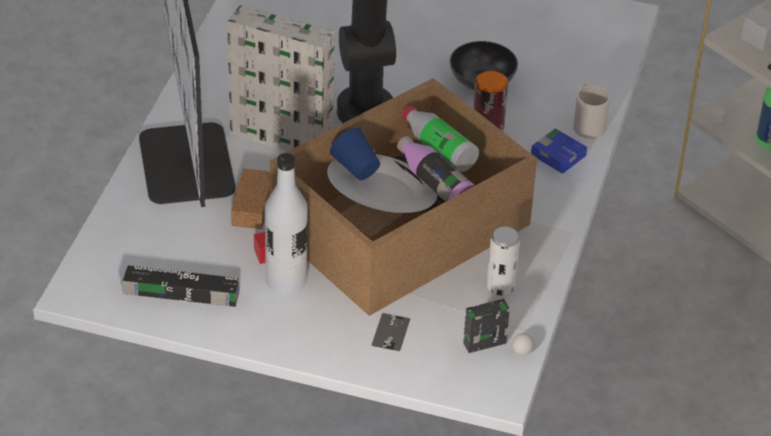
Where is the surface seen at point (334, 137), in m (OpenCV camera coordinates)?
(-0.097, -0.152, 3.917)

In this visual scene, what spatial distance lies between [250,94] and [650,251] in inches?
50.27

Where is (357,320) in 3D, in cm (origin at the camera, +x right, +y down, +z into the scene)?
(-5.1, 18.7, 379.4)

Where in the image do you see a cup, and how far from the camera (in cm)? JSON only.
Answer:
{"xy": [355, 153], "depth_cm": 386.5}

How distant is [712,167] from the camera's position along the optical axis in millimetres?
5148

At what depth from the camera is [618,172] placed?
512.5 cm

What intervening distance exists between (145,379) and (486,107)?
1.031m

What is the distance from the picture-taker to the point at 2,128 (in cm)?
517.4

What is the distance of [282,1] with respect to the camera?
4488mm

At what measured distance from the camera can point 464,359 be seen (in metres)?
3.731

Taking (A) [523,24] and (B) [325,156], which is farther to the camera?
(A) [523,24]

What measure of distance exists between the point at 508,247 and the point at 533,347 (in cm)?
18.7

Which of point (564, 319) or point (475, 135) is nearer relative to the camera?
point (475, 135)

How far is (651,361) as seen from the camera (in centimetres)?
465.8

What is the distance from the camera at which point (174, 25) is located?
3954 mm

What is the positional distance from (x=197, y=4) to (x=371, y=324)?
2000mm

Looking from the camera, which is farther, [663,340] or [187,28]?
[663,340]

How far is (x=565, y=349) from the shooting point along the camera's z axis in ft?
15.351

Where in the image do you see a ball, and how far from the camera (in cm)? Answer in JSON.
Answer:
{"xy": [523, 343], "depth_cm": 371.5}
